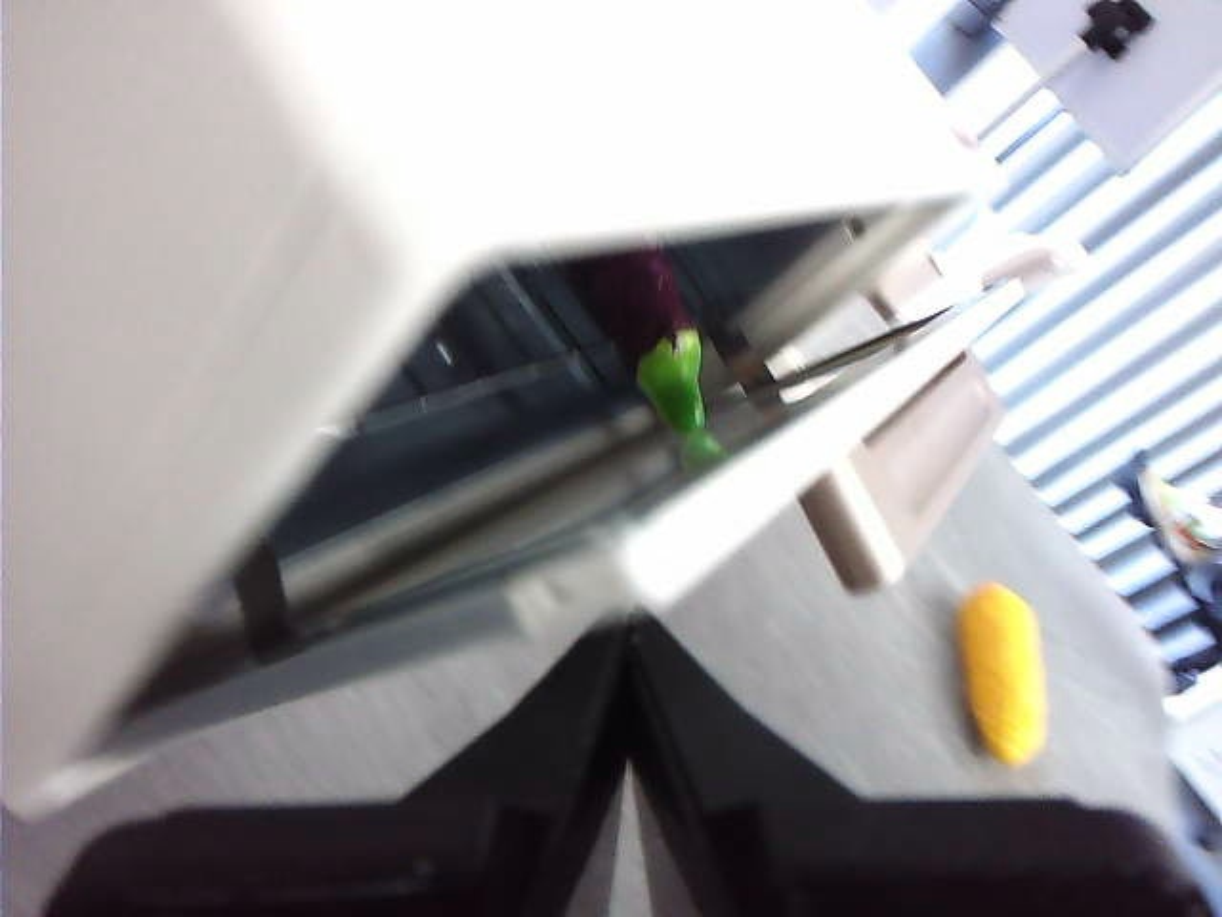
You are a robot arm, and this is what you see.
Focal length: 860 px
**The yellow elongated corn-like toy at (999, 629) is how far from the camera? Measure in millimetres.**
546 mm.

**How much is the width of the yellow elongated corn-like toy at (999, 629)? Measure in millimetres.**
45 mm.

